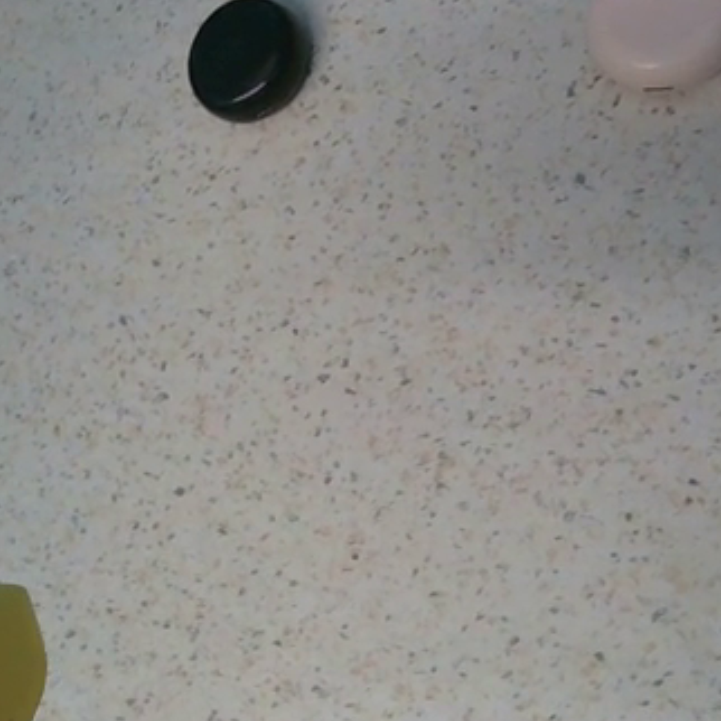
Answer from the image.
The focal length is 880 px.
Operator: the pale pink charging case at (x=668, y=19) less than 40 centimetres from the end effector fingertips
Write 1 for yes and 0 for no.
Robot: 1
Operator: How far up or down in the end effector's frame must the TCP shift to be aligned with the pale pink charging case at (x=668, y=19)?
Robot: up 3.3 centimetres
